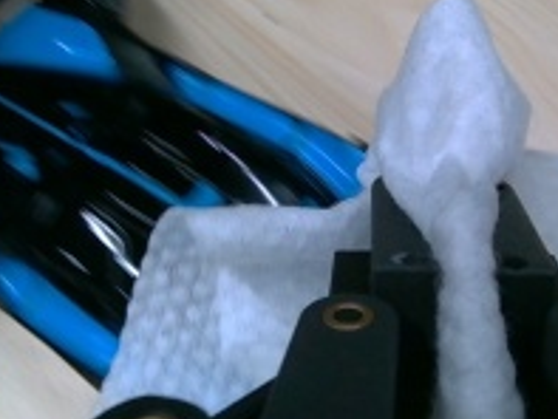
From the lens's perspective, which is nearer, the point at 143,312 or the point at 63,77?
the point at 143,312

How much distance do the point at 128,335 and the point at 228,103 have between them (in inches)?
2.24

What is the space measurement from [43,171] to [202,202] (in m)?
0.03

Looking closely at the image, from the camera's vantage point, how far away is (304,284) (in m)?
0.10

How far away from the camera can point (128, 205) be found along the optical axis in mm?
128

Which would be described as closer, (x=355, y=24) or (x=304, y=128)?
(x=304, y=128)

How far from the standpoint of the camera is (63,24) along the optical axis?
14.8 cm

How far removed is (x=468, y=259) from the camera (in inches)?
3.06

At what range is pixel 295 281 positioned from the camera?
0.10 meters

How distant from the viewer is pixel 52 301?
122mm

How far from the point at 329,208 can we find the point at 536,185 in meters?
0.04

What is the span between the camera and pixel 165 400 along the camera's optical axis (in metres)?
0.06

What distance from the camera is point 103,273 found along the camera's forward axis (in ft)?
0.35

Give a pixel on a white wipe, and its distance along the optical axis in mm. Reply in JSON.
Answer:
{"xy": [457, 117], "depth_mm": 92}

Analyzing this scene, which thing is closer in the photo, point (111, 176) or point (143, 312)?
point (143, 312)

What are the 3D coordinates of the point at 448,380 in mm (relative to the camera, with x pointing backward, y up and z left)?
(-72, -20, -20)

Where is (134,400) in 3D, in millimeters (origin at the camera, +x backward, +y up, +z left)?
(-63, -18, 13)

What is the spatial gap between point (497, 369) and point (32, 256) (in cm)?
9.1
